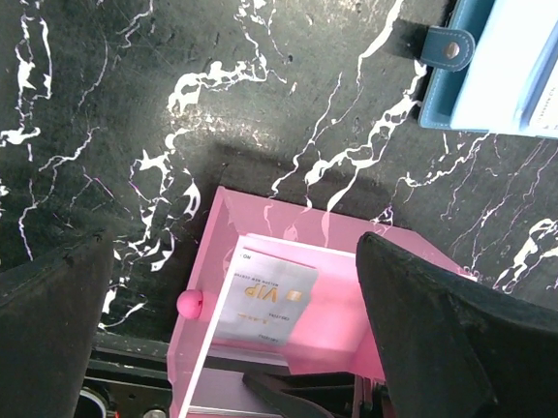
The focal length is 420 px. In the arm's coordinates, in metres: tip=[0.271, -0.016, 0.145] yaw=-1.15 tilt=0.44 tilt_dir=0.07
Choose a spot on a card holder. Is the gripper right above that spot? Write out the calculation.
Card holder: pixel (450, 44)
Going straight down, the gripper lands at: (201, 124)
Offset right in the picture ≈ 0.136 m
Offset up in the picture ≈ 0.051 m
Picture right, in the arm's axes = (cos(yaw), sin(yaw)) = (cos(-1.15), sin(-1.15)) = (0.408, -0.913)
Picture up, in the arm's axes = (-sin(yaw), cos(yaw)) = (0.913, 0.408)
Move = offset right × picture right + offset up × picture up = 0.136 × (0.408, -0.913) + 0.051 × (0.913, 0.408) = (0.102, -0.103) m
New position = tip + move = (0.271, -0.016) + (0.102, -0.103) = (0.373, -0.119) m
Distance to move = √(0.102² + (-0.103)²) = 0.145 m
Lined up (within 0.02 m)? 0.145 ≥ 0.02, so no
